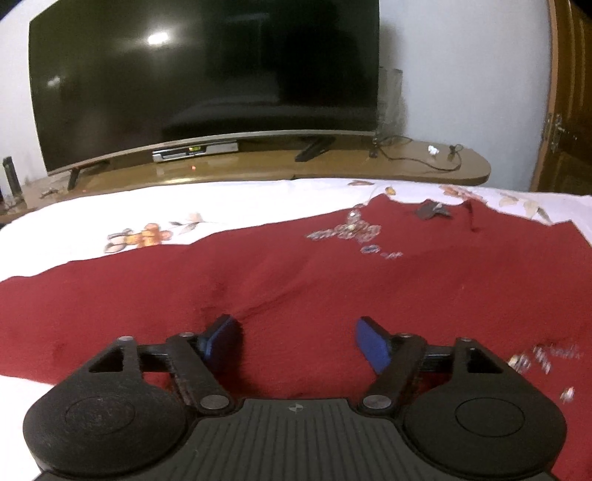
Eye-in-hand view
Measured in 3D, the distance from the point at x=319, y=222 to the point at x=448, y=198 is 18 cm.
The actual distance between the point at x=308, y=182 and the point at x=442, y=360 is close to 27 cm.
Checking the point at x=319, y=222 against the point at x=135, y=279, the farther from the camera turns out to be the point at x=319, y=222.
